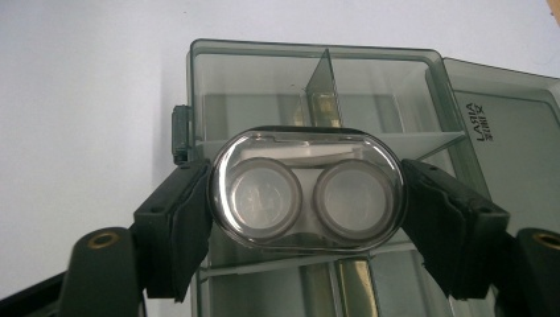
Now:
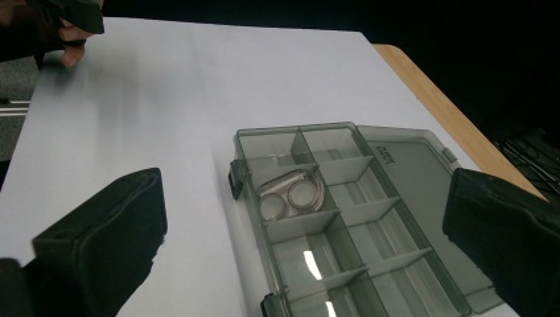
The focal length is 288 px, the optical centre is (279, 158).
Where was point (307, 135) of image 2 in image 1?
[339, 65]
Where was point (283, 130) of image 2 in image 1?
[293, 49]
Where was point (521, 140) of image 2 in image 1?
out of view
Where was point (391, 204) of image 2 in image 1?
hidden
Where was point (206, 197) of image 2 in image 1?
[132, 162]
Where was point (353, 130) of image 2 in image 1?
[433, 65]
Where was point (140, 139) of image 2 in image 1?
[31, 30]
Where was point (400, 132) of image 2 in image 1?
[515, 79]
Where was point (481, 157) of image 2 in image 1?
out of view
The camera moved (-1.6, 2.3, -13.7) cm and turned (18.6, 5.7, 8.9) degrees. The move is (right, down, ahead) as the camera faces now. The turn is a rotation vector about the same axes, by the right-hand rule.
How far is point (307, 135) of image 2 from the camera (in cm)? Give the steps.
In image 1: (339, 65)
Lens distortion: small
Corrected for the turn = (339, 65) rotated by (-18.6, -5.7, -8.9) degrees = (300, 156)
Disparity in y = 156 − 135 = 21 px
Pixels from centre = 156 − 158 = -2 px
Depth = (focal length × move down − pixels from centre × move ahead) / disparity = (288 × 2.3 − (-2) × (-13.7)) / 21 = (662.4 − 27.4) / 21 = 635 / 21 = 30.2 cm
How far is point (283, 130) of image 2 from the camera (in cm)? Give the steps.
In image 1: (293, 49)
Lens distortion: small
Corrected for the turn = (293, 49) rotated by (-18.6, -5.7, -8.9) degrees = (255, 148)
Disparity in x = 255 − 283 = -28 px
Pixels from centre = 255 − 279 = -24 px
Depth = (focal length × move right − pixels from centre × move ahead) / disparity = (288 × (-1.6) − (-24) × (-13.7)) / (-28) = (-460.8 − 328.8) / (-28) = -789.6 / (-28) = 28.2 cm
